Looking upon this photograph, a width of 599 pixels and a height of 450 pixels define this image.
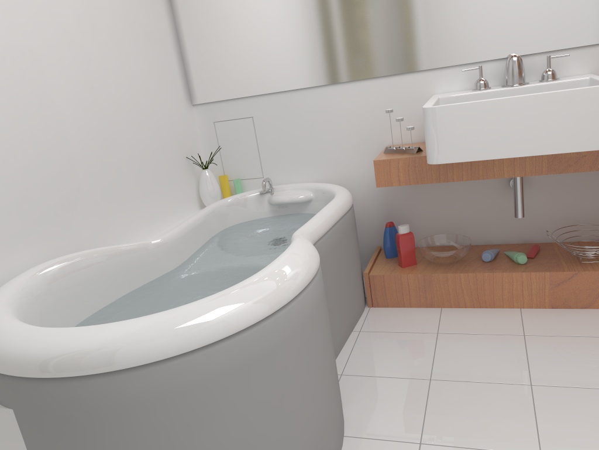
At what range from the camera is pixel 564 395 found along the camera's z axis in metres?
1.68

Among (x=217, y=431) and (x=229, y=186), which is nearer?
(x=217, y=431)

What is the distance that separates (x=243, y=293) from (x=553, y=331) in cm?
142

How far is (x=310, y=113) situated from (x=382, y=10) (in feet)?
1.94

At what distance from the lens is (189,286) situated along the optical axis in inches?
75.4

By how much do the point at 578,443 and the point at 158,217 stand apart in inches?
75.2

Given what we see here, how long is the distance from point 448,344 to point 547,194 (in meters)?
0.90

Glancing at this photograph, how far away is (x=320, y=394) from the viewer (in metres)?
1.44

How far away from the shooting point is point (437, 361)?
1.97 metres

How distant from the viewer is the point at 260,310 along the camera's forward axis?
1.22 metres

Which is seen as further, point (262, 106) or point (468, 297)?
point (262, 106)

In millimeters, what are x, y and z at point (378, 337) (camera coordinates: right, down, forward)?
(335, 479, 2209)

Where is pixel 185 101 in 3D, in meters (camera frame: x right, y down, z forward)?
(-0.61, -0.66, 2.78)

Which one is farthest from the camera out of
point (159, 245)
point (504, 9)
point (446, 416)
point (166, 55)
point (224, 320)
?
point (166, 55)

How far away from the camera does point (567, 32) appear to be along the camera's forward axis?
2.18 meters

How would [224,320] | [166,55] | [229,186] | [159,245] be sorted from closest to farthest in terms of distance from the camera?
[224,320] → [159,245] → [166,55] → [229,186]

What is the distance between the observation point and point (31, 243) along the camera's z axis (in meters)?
1.81

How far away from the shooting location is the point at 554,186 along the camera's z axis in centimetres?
239

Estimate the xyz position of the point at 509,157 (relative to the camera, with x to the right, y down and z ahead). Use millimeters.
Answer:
(770, -245, 1899)

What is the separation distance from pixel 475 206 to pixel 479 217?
0.20 ft

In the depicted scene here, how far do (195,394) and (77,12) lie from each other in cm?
166

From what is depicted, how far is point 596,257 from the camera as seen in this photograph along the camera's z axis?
2.17m

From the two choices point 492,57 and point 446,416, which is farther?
point 492,57
